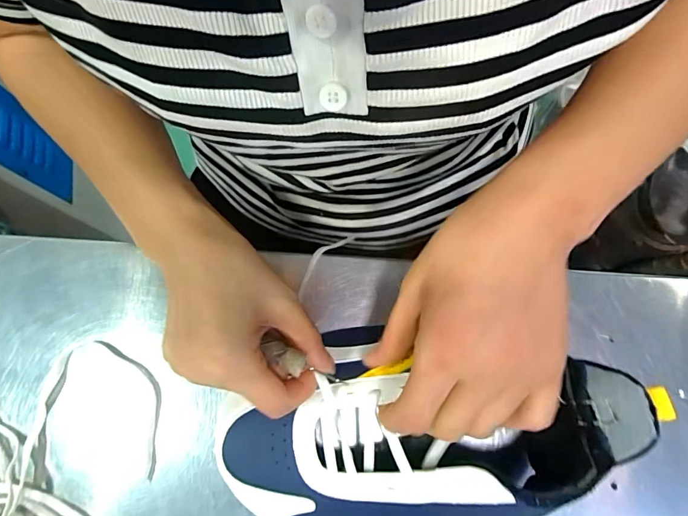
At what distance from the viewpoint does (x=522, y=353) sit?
0.191m

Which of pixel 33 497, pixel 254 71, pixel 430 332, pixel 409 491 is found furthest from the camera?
pixel 33 497

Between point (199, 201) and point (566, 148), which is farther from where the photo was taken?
point (199, 201)

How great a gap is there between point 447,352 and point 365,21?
5.45 inches

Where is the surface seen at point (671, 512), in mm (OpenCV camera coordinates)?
(221, 172, 280)

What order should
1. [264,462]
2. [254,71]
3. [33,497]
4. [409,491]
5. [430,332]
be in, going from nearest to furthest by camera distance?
[254,71] → [430,332] → [409,491] → [264,462] → [33,497]

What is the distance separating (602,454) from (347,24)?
24.5 cm

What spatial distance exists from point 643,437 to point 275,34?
258 mm

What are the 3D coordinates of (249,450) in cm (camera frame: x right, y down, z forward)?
(-5.9, 12.2, 25.6)

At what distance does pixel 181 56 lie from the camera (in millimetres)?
165

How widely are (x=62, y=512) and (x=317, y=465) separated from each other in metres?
0.189

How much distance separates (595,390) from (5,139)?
2.791 feet

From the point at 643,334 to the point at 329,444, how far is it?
0.896 ft

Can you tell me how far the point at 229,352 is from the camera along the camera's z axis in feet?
0.690

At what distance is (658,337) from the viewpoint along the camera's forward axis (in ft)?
1.093

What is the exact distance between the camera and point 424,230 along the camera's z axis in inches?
15.05

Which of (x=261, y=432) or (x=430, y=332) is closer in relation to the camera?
(x=430, y=332)

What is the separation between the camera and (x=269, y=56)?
0.163 m

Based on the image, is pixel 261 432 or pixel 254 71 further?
pixel 261 432

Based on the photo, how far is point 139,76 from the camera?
17.6cm

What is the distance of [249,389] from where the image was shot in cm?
21.5

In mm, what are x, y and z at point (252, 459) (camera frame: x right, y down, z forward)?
(-57, 127, 255)

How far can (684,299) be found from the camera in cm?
32.8
